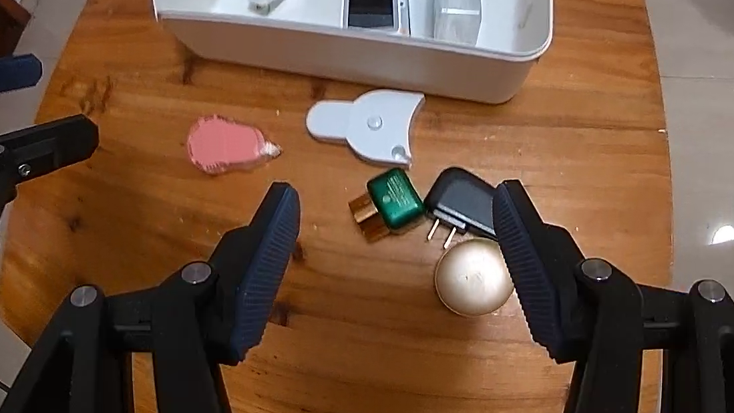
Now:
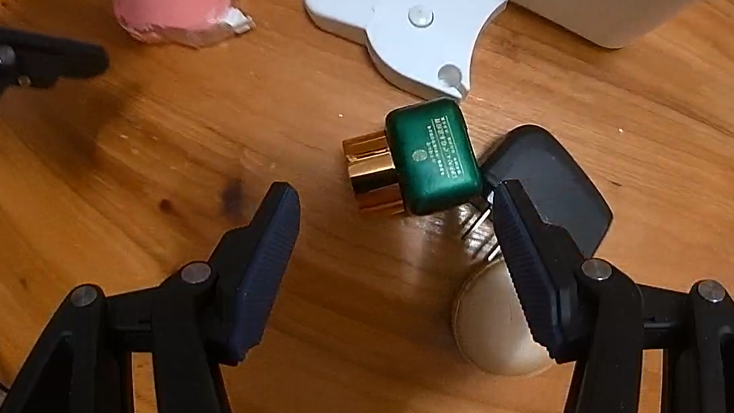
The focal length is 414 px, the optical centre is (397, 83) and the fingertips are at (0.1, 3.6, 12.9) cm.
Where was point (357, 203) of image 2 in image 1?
[364, 235]
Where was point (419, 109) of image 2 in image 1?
[382, 176]
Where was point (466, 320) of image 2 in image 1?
[443, 287]
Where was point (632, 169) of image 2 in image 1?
[536, 174]
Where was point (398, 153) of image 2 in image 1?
[377, 202]
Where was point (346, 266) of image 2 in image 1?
[367, 272]
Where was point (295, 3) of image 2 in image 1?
[302, 130]
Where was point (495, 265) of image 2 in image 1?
[451, 250]
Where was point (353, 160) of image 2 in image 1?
[356, 212]
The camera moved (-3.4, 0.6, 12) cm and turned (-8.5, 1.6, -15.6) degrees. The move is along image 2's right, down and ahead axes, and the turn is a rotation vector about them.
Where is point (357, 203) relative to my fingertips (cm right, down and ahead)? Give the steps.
Match in image 1: (364, 235)
Lens distortion: too large to triangulate
Estimated depth: about 13.7 cm
Right of the camera = (x - centre x) * depth / focal length = (357 - 397) * 13.7 / 414 = -1.3 cm
Down from the camera = (y - centre y) * depth / focal length = (203 - 83) * 13.7 / 414 = 4.0 cm
Offset = (right, down, depth) - fingertips = (-1.3, 4.0, 13.7) - (0.1, 3.6, 12.9) = (-1.4, 0.4, 0.8) cm
Would the fingertips close on that exact spot? maybe
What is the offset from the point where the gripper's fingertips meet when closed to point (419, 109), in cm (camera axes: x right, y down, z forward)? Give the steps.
Match in image 1: (382, 176)
Lens distortion: small
Without the rotation = (382, 176) rotated by (8.5, -1.6, 15.6) degrees = (355, 105)
Disparity in x = 355 - 419 = -64 px
Pixels from centre = 355 - 397 = -42 px
Depth = (focal length * move right - pixels from centre * move ahead) / disparity = (414 * (-3.4) - (-42) * 12) / (-64) = (-1407.6 - (-504)) / (-64) = -903.6 / (-64) = 14.1 cm
Right of the camera = (x - centre x) * depth / focal length = (419 - 397) * 14.1 / 414 = 0.7 cm
Down from the camera = (y - centre y) * depth / focal length = (109 - 83) * 14.1 / 414 = 0.9 cm
Offset = (right, down, depth) - fingertips = (0.7, 0.9, 14.1) - (0.1, 3.6, 12.9) = (0.6, -2.7, 1.2) cm
Would the fingertips close on that exact spot? no
